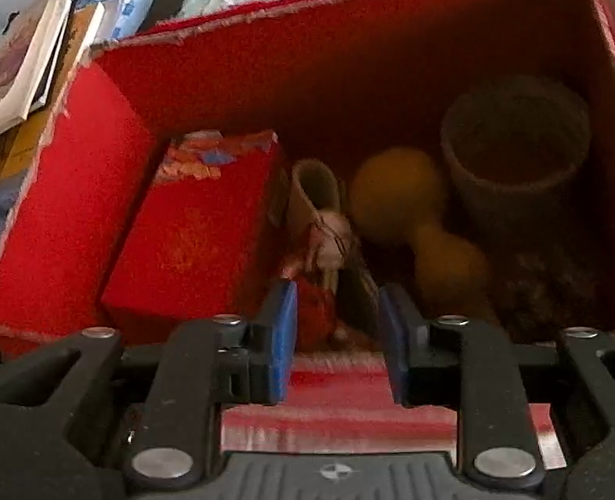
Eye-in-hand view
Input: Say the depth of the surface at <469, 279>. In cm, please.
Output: approx. 25.9 cm
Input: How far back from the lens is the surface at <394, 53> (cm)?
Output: approx. 28.1 cm
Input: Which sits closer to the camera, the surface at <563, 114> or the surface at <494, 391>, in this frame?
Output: the surface at <494, 391>
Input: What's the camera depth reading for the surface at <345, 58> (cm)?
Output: approx. 28.8 cm
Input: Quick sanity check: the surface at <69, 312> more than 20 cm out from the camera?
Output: yep
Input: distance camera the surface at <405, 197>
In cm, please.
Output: approx. 27.6 cm
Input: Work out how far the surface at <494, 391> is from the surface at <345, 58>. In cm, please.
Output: approx. 24.5 cm
